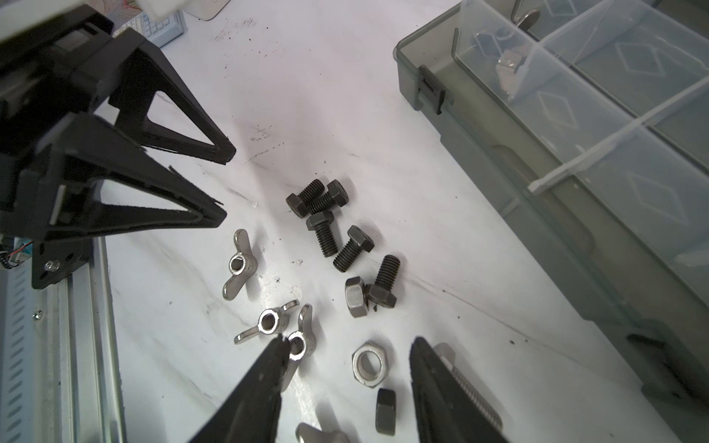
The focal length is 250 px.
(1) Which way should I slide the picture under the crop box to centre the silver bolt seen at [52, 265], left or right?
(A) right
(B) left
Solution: A
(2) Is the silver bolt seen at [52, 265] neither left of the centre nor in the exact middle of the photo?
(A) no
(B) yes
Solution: A
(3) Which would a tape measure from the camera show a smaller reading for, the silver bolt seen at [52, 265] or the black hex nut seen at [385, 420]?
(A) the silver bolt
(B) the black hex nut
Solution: B
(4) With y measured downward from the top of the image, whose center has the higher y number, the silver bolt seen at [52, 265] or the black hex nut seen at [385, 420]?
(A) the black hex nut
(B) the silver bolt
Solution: A
